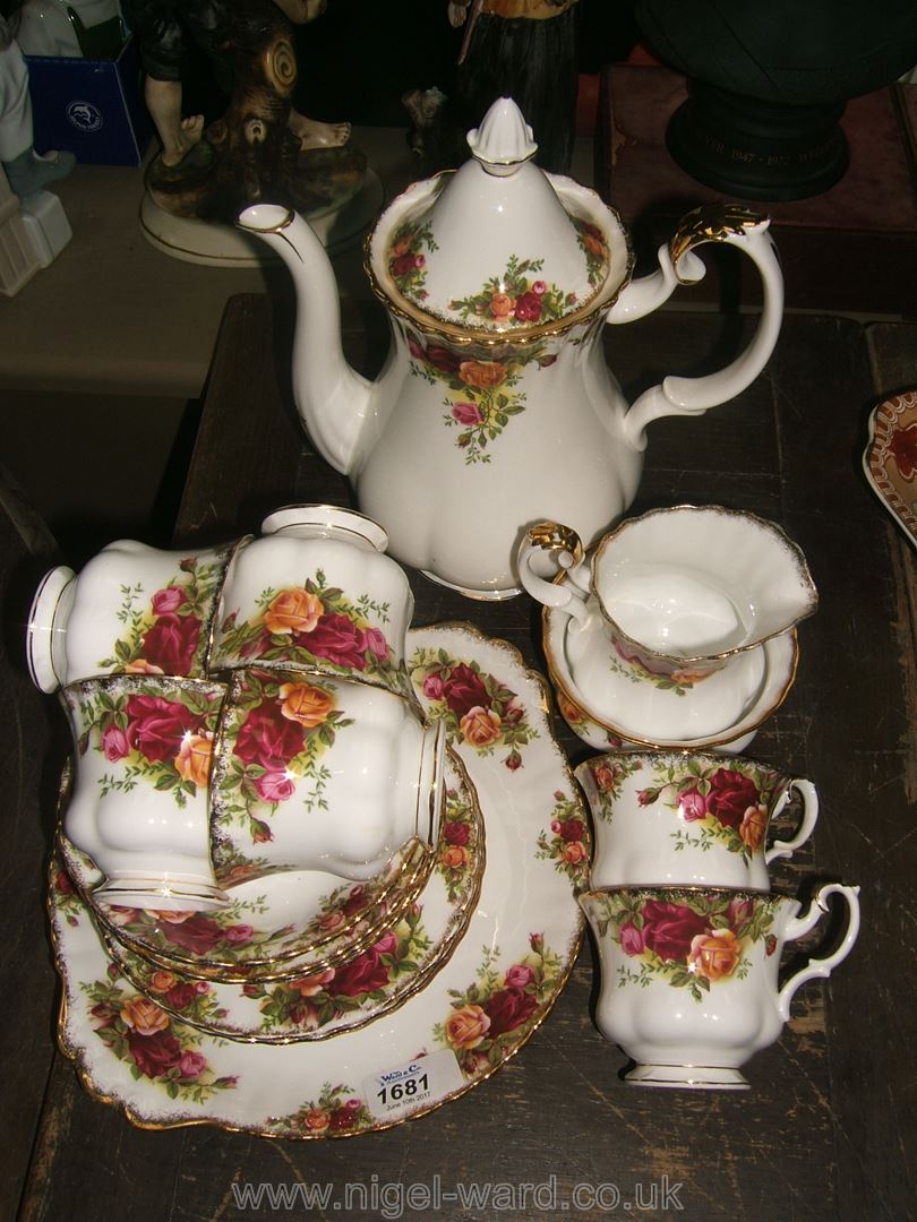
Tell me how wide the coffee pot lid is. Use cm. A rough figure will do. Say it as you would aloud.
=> Twelve centimetres.
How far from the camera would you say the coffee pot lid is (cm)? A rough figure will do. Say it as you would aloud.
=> Sixty-seven centimetres.
